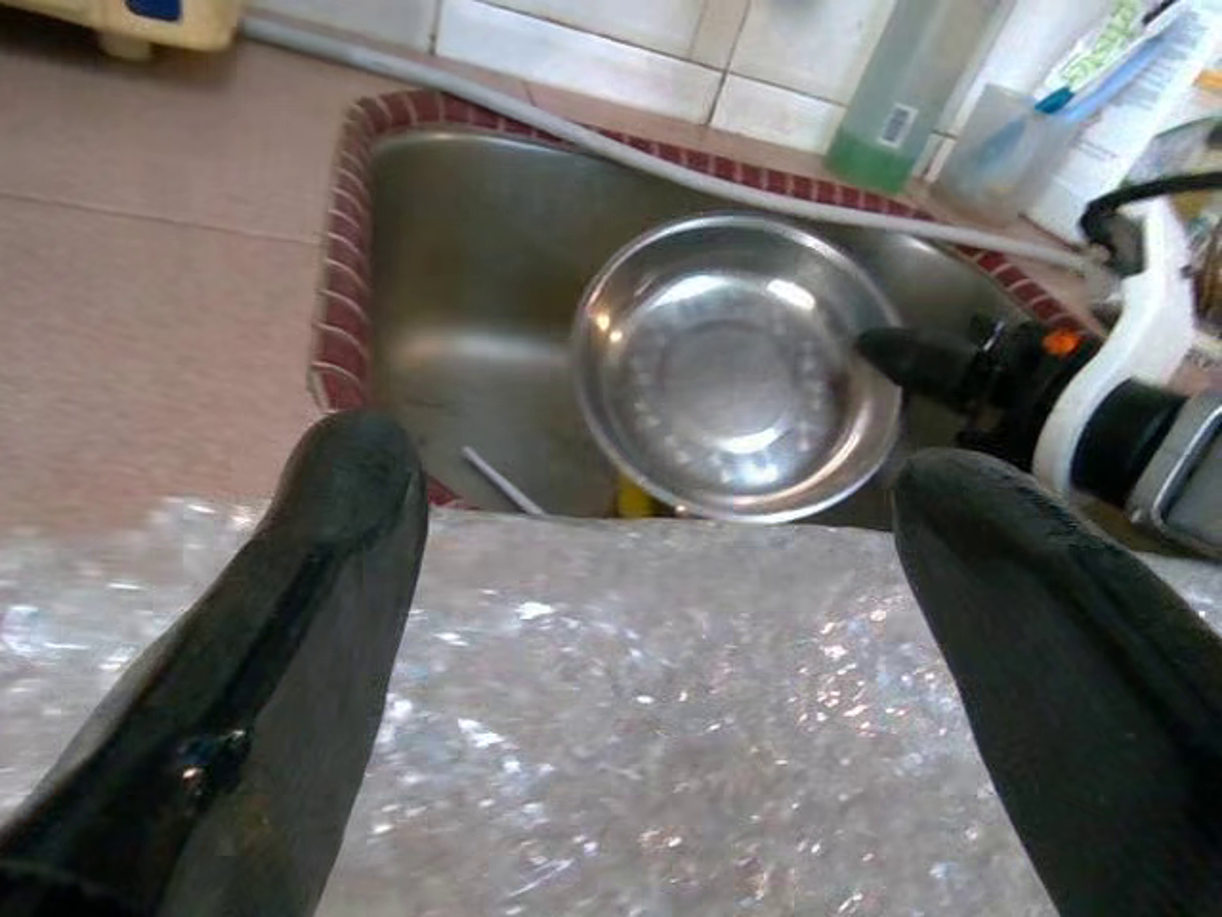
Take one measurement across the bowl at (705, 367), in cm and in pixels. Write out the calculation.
True size ≈ 14.1 cm
Endpoints: (575, 367), (871, 367)
Size in pixels = 871 − 575 = 296 px
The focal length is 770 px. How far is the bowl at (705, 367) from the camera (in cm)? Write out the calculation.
Distance = focal length × true size / size in pixels = 770 × 14.1 / 296 = 36.7 cm
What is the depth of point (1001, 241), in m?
0.51
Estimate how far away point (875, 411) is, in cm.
35.3
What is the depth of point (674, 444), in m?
0.35
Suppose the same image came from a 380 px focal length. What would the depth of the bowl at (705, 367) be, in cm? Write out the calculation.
Distance = focal length × true size / size in pixels = 380 × 14.1 / 296 = 18.1 cm
